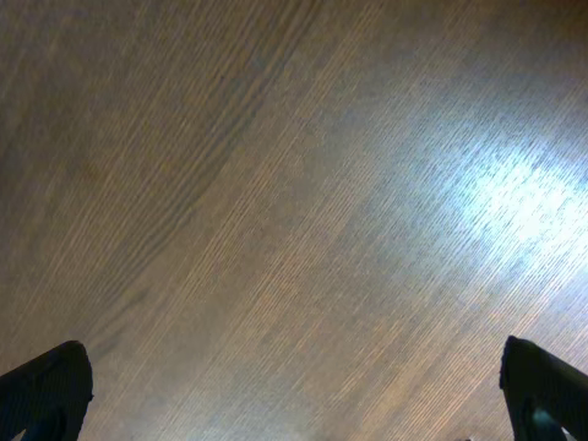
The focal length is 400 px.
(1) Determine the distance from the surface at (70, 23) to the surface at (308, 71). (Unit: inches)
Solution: approx 6.3 inches
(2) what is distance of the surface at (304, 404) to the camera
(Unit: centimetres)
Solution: Estimated at 34.2 centimetres.
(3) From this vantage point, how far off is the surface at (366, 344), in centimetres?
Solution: It's roughly 33.2 centimetres from the lens.
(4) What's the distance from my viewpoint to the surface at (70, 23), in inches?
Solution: Around 10.0 inches.
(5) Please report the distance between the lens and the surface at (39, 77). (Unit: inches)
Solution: About 10.2 inches from the camera.
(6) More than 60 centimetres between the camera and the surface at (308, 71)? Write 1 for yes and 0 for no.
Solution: 0
